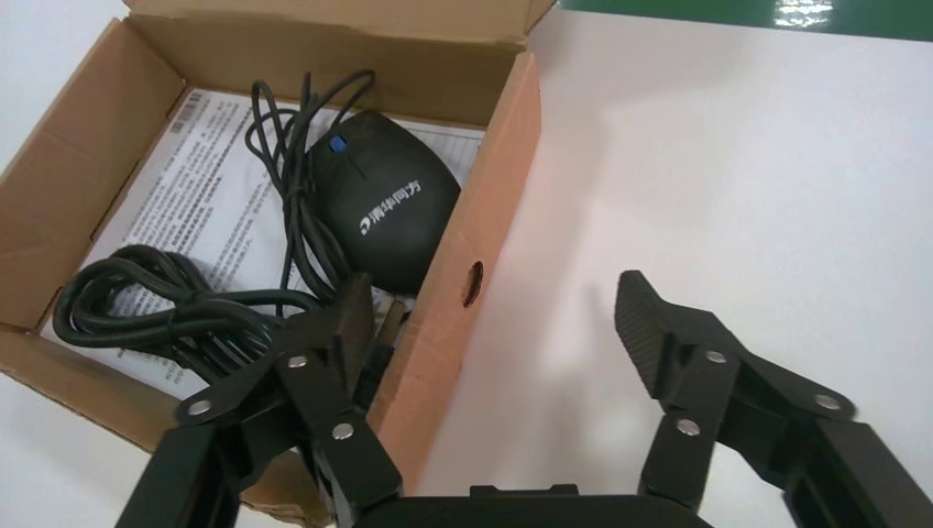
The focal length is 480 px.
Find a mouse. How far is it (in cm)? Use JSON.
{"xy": [390, 209], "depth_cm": 19.6}
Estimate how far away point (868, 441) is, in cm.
8.3
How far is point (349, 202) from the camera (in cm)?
20.2
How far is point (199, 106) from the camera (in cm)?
30.4
